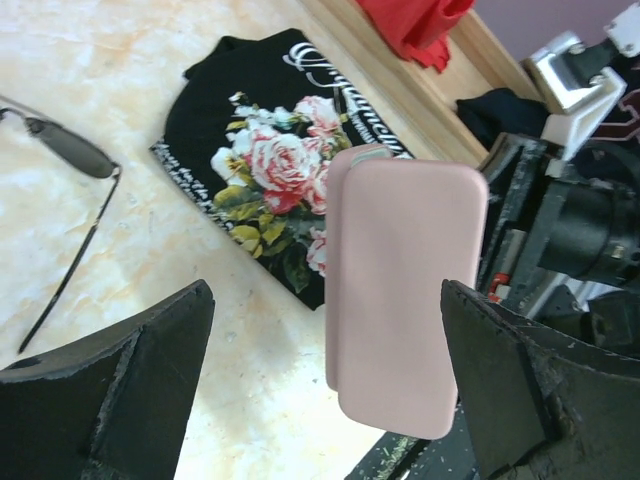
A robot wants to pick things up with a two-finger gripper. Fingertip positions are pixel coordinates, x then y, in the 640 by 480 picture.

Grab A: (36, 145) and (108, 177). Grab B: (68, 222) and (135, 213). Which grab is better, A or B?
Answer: B

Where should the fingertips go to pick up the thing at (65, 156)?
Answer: [[72, 225], [123, 223]]

